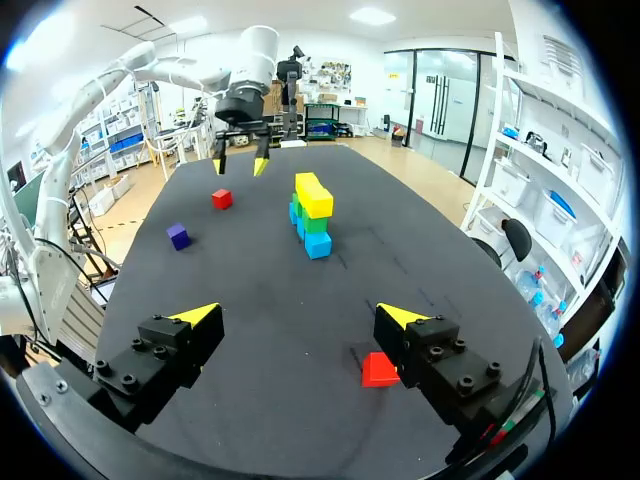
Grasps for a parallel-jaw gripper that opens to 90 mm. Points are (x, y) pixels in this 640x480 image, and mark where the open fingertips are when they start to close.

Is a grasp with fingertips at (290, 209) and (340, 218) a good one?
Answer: Yes

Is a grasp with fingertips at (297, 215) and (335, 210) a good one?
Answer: Yes

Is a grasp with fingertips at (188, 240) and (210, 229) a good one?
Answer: No

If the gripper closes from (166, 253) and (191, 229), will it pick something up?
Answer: Yes

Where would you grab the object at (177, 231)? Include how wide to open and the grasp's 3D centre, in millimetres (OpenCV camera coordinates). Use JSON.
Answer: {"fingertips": [[169, 246], [190, 235]], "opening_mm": 45, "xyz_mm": [-221, 13, 322]}

